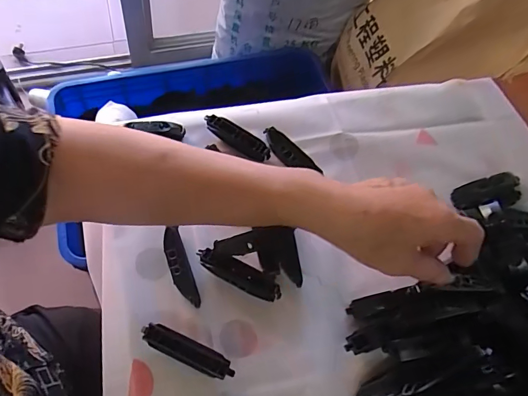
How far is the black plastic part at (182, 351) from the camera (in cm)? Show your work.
Edge pixels: (142, 329), (234, 375)
Actual size ~ 8.7 cm
Apparent size = sqrt((234 - 142)**2 + (375 - 329)**2) = 103 px
Focal length ~ 410 px
Depth = focal length * actual size / apparent size = 410 * 8.7 / 103 = 34.6 cm
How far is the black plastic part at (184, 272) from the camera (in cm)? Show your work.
Edge pixels: (168, 227), (194, 306)
Actual size ~ 7.8 cm
Apparent size = sqrt((194 - 168)**2 + (306 - 227)**2) = 83 px
Depth = focal length * actual size / apparent size = 410 * 7.8 / 83 = 38.5 cm
